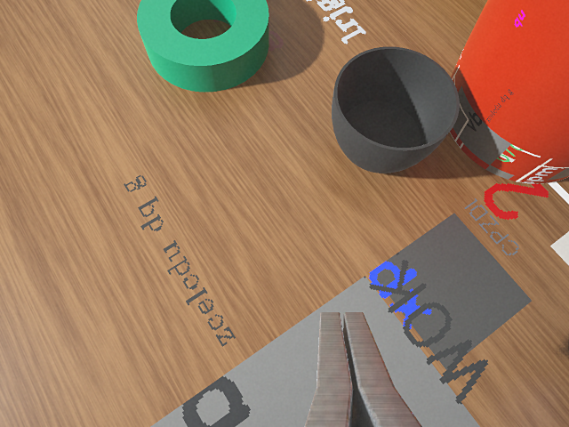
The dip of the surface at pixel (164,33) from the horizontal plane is 0°.
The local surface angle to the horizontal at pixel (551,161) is 87°.
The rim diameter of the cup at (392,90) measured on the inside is 5 cm.
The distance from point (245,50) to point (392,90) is 7 cm.
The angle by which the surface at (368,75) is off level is 81°.
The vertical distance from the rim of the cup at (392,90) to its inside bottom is 3 cm.
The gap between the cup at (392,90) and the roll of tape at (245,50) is 5 cm.
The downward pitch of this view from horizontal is 68°.
